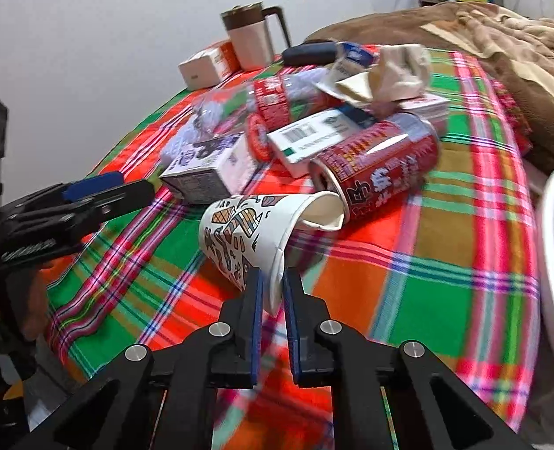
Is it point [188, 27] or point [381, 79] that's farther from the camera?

Probably point [188, 27].

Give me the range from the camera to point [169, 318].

Roughly 169 mm.

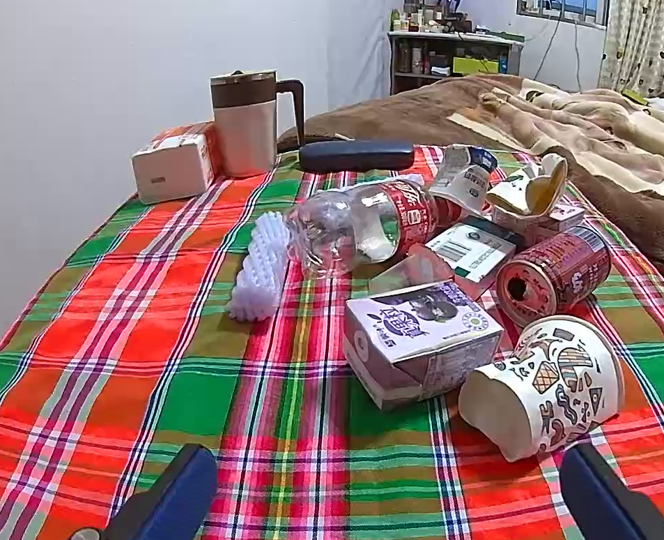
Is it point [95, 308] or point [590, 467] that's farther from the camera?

Probably point [95, 308].

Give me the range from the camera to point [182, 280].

Roughly 337 mm.

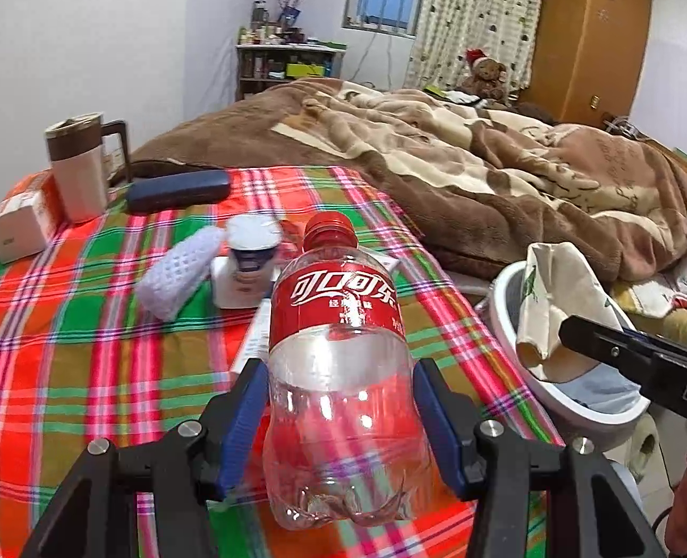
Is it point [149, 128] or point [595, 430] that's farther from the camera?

Probably point [149, 128].

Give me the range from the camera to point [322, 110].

Roughly 823 mm.

